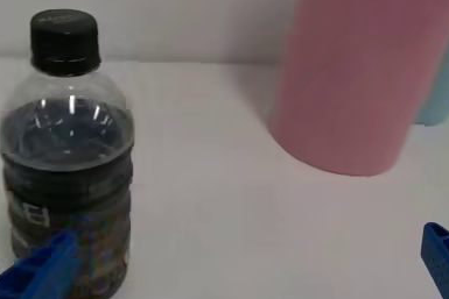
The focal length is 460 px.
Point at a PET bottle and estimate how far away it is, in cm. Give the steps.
Pixel: (68, 163)
Opposite edges: (2, 162), (132, 162)
Span in the image = 132 - 2 = 130 px
Real span ≈ 6.4 cm
Depth = focal length · real span / span in the image = 460 · 6.4 / 130 = 22.6 cm
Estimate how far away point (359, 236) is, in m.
0.384
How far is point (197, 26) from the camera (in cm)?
59.6
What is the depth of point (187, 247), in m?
0.343
